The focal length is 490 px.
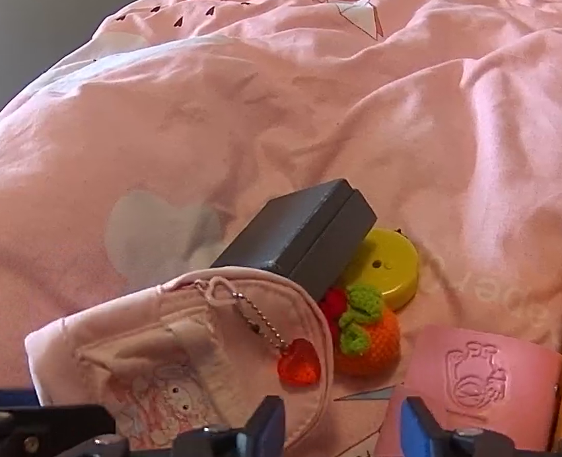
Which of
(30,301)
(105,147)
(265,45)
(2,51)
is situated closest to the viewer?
(30,301)

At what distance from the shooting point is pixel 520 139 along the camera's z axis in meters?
0.32

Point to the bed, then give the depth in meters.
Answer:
[418,63], 0.396 meters

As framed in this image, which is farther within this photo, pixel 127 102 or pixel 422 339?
pixel 127 102

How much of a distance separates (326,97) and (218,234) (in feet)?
0.48

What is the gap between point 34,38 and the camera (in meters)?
1.24

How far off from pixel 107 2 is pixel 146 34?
1.15 meters

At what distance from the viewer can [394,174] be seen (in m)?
0.33

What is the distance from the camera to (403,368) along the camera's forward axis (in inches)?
9.92

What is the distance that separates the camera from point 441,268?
0.927 feet

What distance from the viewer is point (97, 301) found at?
0.25 meters

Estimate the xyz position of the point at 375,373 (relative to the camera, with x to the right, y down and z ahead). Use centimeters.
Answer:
(5.0, 7.7, 25.2)

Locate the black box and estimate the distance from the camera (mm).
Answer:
[302, 242], 241 mm

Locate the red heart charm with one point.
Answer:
[297, 368]

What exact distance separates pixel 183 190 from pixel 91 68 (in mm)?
203

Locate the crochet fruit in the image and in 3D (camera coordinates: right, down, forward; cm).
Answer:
[365, 334], at (4.1, 5.1, 23.2)

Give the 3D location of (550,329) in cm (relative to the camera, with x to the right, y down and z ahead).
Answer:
(15.1, 5.5, 24.3)

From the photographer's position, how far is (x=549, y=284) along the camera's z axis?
257 millimetres

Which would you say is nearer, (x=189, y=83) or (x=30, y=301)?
(x=30, y=301)

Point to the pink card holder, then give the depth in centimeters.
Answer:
(474, 374), 21.2 centimeters

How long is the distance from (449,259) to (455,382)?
9.2cm

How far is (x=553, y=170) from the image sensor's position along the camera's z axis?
29.3cm
